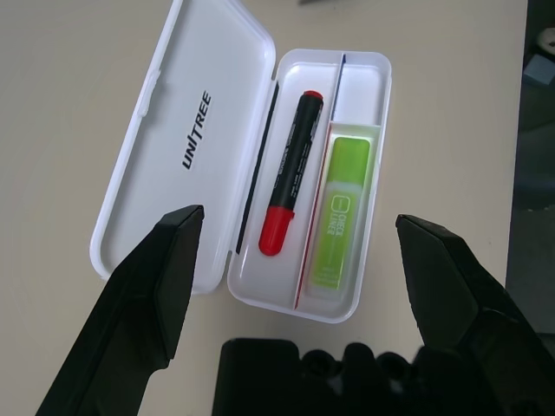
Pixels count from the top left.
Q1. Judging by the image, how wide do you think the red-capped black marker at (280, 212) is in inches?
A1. 0.7 inches

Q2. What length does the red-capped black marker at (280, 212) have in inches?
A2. 4.8 inches

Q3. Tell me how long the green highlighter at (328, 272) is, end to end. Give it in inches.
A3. 4.3 inches

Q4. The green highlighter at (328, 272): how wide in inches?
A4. 0.9 inches

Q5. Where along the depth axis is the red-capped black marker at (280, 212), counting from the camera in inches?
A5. 8.9 inches

